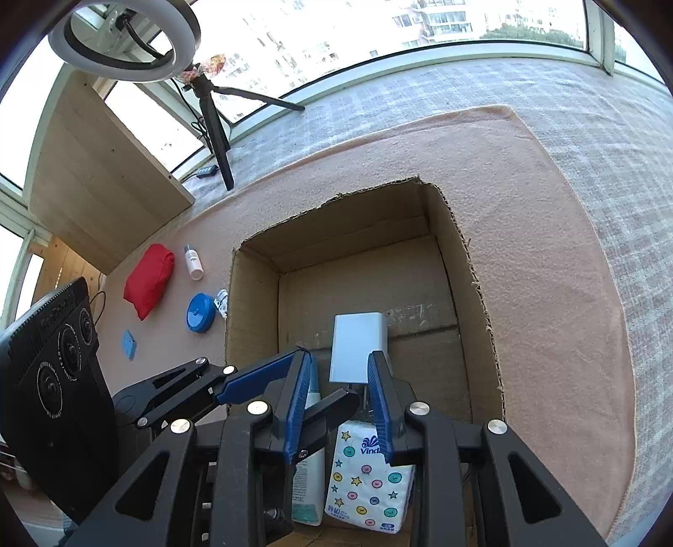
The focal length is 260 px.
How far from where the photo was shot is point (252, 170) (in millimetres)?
367

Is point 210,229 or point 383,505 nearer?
point 383,505

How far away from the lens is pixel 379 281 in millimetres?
208

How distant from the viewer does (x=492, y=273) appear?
176 millimetres

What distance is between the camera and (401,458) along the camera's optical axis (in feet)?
0.213

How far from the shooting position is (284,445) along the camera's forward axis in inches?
2.60

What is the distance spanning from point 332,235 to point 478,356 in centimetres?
14.2

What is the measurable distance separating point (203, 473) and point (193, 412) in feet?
0.223

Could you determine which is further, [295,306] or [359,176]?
[359,176]

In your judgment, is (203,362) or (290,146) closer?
(203,362)

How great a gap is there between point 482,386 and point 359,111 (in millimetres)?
374

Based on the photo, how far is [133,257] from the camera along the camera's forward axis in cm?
50.5

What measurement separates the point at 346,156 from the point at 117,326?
1.975ft

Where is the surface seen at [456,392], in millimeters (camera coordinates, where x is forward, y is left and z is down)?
(158, -83, 70)

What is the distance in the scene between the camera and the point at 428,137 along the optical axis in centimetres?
24.3

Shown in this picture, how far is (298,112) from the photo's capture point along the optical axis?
1.249 ft

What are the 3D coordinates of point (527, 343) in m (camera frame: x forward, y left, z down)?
(0.149, -0.137, 0.038)
